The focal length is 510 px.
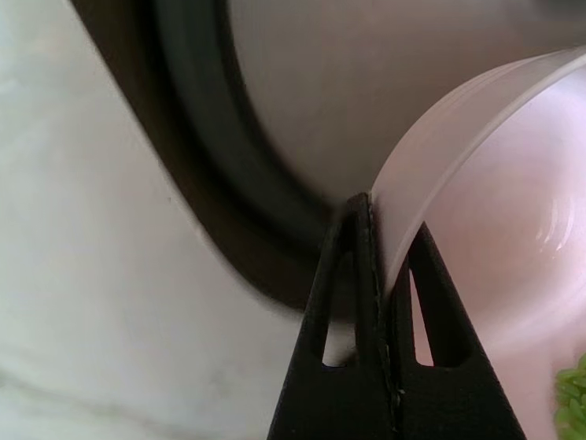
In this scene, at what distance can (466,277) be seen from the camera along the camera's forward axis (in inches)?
7.30

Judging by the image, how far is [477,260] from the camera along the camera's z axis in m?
0.18

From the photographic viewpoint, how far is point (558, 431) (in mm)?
168

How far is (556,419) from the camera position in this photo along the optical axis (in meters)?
0.17

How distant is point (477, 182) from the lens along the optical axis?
0.562 feet

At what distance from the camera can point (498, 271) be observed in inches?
7.34

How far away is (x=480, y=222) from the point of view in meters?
0.18

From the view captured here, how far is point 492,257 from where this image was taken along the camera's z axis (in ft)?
0.60
